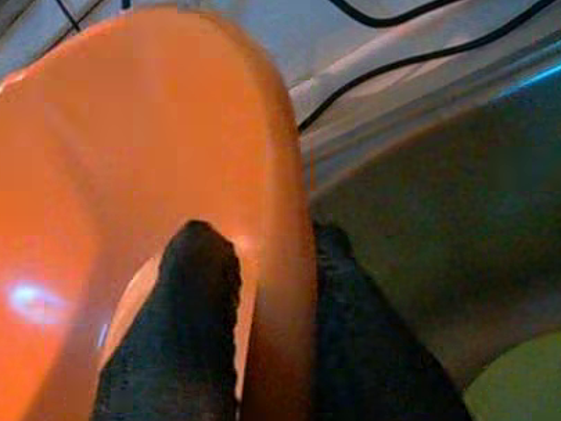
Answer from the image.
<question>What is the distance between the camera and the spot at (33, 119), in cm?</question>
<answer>18.8 cm.</answer>
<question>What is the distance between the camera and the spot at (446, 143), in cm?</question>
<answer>35.9 cm.</answer>
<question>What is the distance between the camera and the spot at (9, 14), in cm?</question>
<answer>47.2 cm.</answer>
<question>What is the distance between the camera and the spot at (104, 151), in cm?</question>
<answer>18.2 cm.</answer>
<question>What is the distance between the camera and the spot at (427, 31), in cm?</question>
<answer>41.1 cm.</answer>
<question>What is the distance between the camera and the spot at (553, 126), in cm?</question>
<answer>33.4 cm.</answer>
